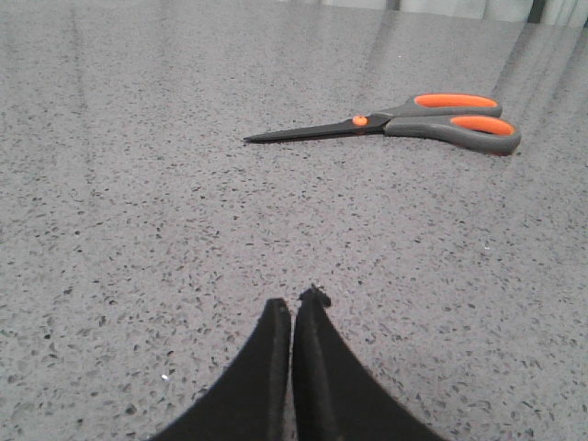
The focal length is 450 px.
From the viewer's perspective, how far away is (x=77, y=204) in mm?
205

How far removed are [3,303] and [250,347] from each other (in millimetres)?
117

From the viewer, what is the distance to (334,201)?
0.766 ft

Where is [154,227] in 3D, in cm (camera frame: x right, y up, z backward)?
(-6.1, -1.1, -19.9)

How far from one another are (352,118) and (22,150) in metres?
0.197

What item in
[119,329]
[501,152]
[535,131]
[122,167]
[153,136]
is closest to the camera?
[119,329]

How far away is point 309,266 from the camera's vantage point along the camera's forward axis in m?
0.192

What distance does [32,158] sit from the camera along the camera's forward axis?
9.05 inches

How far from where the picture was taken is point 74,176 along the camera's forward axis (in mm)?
222

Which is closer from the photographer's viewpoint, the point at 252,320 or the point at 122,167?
the point at 252,320

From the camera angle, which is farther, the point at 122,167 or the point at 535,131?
the point at 535,131

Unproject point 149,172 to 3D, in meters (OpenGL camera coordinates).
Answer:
(-0.075, 0.015, -0.233)

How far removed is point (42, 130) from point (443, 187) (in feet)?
0.741

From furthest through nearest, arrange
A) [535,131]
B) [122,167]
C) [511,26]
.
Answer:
[511,26], [535,131], [122,167]

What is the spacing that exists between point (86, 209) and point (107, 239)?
2.4 centimetres

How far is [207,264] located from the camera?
0.185 m

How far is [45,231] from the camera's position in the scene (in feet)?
0.620

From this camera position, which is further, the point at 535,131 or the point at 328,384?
the point at 535,131

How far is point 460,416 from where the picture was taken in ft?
0.478

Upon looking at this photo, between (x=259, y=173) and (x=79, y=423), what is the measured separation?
14.7 centimetres

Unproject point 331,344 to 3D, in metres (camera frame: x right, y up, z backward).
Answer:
(0.007, -0.028, -0.089)

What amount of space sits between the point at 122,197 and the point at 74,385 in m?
0.096

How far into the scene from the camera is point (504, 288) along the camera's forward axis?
19.7 centimetres
